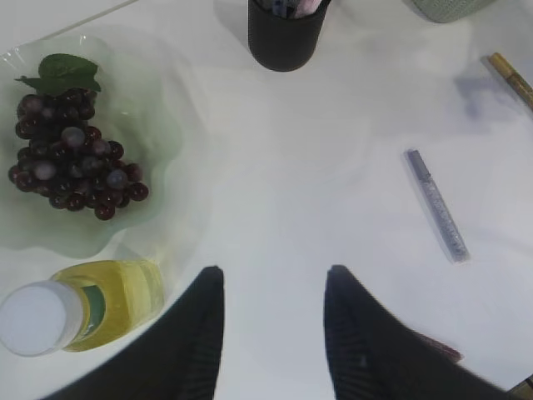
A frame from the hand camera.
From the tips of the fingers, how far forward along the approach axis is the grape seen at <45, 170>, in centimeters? 24.3
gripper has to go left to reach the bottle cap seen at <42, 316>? yes
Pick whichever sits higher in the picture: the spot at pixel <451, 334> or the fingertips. the fingertips
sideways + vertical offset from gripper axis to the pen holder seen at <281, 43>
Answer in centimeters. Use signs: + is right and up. (1.1, 5.8)
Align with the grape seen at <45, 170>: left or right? left
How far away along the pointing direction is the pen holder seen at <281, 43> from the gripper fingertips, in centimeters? 34.6
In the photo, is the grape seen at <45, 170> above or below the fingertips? above
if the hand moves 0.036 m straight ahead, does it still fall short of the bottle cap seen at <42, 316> yes
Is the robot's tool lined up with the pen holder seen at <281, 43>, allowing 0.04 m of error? no
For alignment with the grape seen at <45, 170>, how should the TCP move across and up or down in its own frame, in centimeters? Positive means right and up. (-19.9, -4.5)
